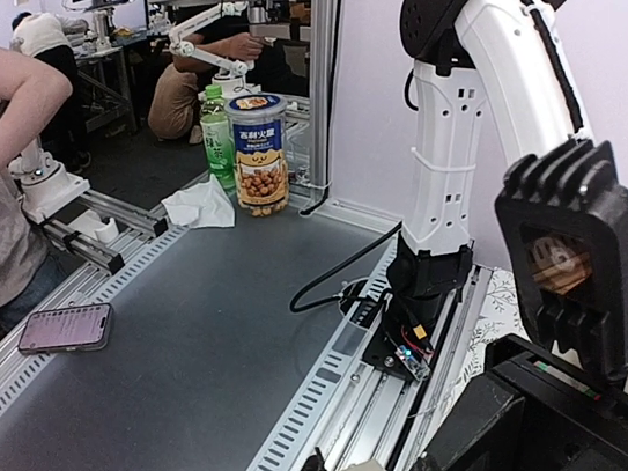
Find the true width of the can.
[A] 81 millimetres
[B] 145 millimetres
[A]
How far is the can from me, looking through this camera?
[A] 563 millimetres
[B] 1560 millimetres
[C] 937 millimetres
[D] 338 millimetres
[A]
